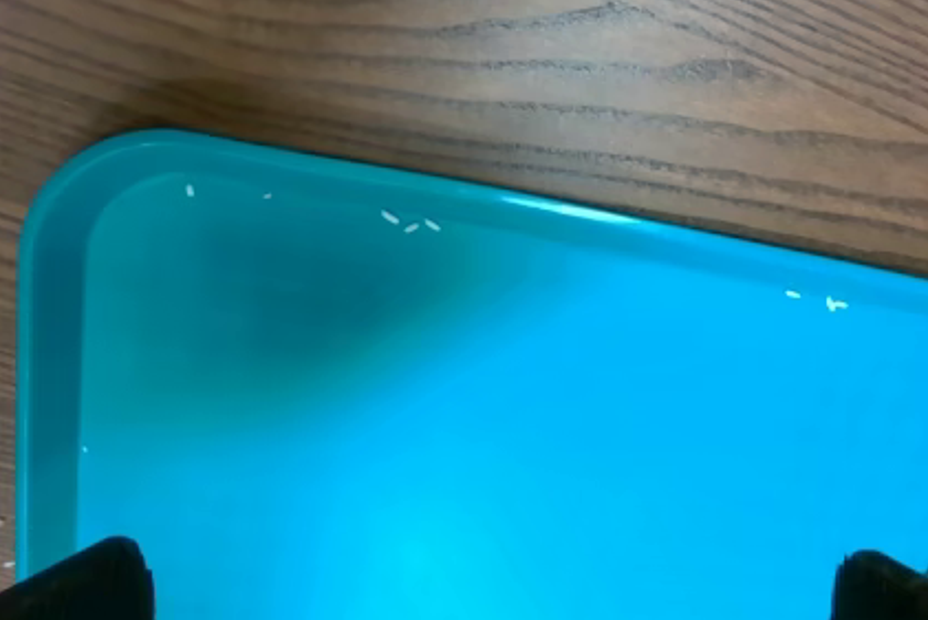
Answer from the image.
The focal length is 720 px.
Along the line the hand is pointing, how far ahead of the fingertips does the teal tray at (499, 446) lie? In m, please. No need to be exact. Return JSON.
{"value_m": 0.15}
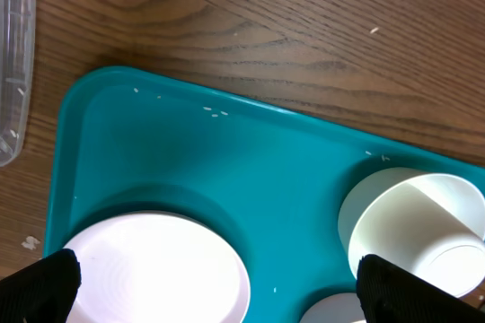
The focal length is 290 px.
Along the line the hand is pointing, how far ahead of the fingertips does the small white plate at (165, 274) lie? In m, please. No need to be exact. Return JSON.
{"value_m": 0.14}
